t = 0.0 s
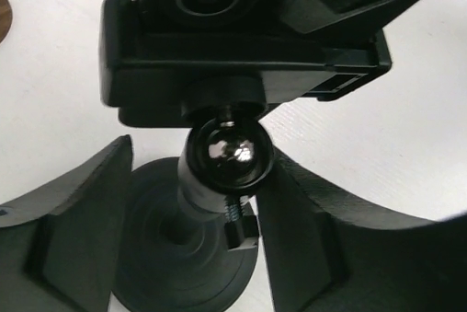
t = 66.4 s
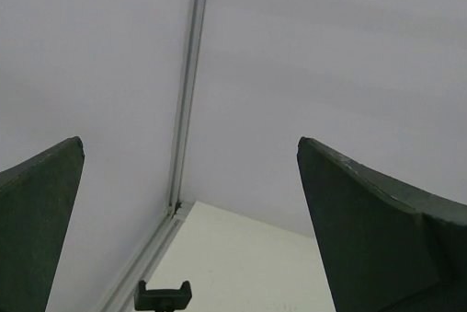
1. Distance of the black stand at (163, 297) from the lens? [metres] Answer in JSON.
{"result_m": 0.466}
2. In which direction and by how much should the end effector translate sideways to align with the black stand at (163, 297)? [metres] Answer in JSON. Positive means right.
{"right_m": -0.039}
